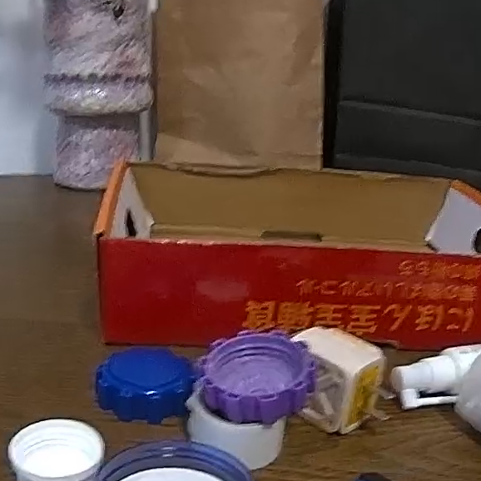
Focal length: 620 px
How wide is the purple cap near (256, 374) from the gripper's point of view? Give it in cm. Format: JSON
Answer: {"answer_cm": 5.2}
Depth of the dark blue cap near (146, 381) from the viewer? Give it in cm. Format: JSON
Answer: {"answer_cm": 32.5}
